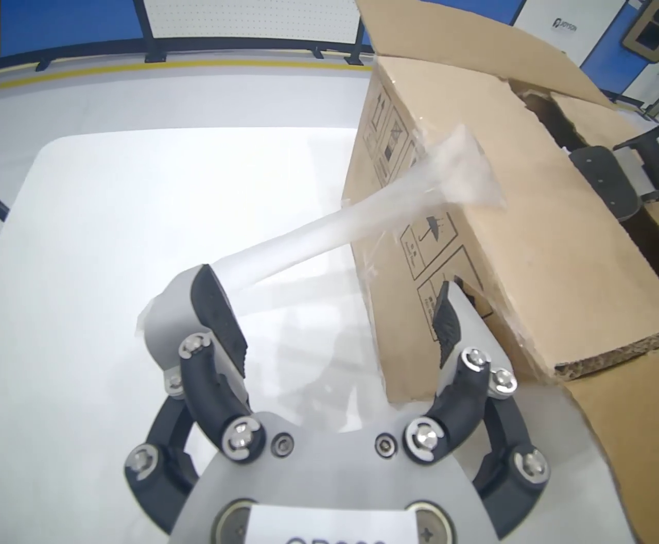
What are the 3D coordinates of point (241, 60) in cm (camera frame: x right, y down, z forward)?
(-70.2, -157.1, 173.1)

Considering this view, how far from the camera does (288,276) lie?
10.14 inches

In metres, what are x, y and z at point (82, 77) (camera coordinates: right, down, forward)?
(-1.595, -1.226, 1.369)

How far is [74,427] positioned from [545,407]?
0.411 metres

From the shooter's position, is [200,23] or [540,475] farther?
[200,23]

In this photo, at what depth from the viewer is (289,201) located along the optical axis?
30.6 centimetres

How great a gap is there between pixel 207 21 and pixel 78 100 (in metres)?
0.971

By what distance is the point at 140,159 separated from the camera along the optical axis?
30.2cm

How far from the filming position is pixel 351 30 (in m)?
1.833

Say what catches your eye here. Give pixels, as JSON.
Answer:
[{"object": "box", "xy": [522, 226]}]

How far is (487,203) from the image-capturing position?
122mm

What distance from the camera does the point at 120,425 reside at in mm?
176

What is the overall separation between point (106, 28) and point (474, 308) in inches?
99.51

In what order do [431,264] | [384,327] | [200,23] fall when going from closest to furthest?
1. [431,264]
2. [384,327]
3. [200,23]

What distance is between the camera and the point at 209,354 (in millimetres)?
75

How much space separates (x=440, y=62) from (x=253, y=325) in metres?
0.274

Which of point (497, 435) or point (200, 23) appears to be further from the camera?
point (200, 23)

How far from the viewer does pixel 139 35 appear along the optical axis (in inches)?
57.43
